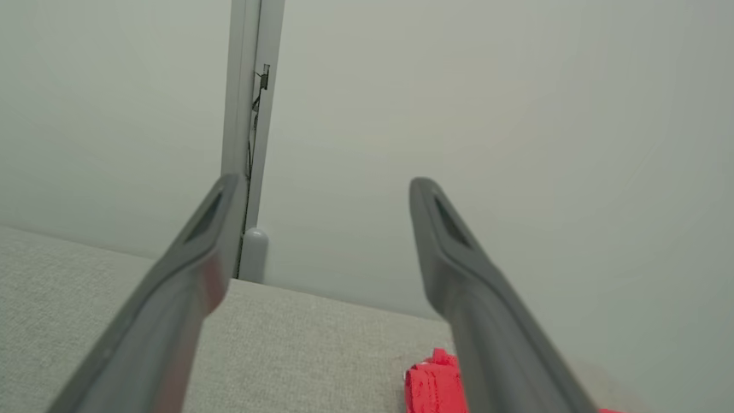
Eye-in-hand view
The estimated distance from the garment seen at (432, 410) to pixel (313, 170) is 0.381 m.
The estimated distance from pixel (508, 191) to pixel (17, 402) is 0.554 m.
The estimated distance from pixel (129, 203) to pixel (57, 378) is 0.442 m.
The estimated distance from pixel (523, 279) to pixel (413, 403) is 0.431 m.
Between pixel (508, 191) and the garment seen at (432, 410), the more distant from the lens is pixel (508, 191).
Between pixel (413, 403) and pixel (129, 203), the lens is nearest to pixel (413, 403).
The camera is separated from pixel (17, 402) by 0.230 m.
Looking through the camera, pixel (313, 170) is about 0.593 m away.
